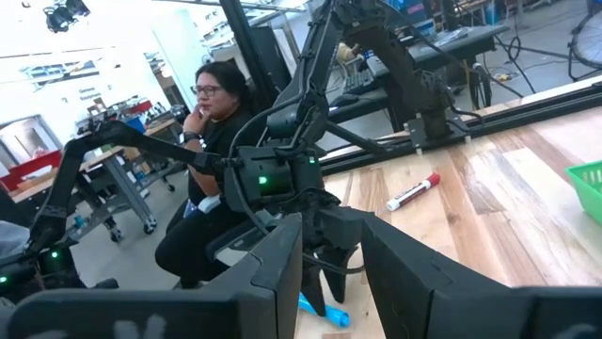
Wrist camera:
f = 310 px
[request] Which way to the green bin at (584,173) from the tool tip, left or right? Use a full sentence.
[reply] To reach the green bin at (584,173), the hand has to go right.
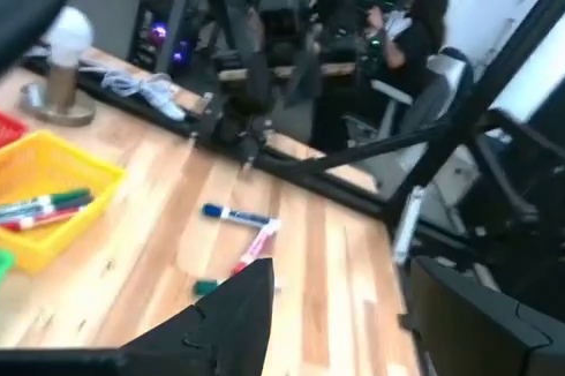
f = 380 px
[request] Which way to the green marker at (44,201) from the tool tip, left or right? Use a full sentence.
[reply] To reach the green marker at (44,201), the hand has to go left.
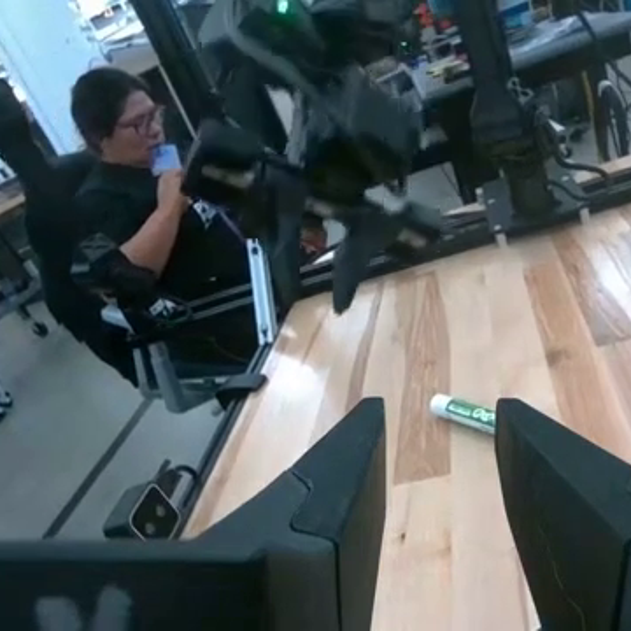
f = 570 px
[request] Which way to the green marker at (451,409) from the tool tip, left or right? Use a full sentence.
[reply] To reach the green marker at (451,409), the hand has to go right.
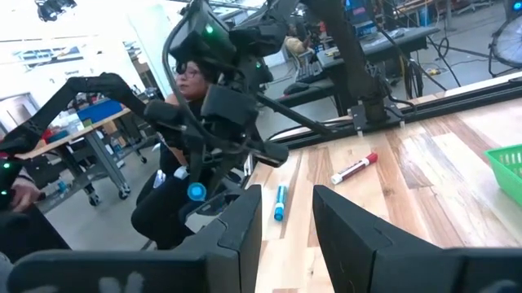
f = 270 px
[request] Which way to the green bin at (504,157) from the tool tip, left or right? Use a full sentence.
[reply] To reach the green bin at (504,157), the hand has to go right.
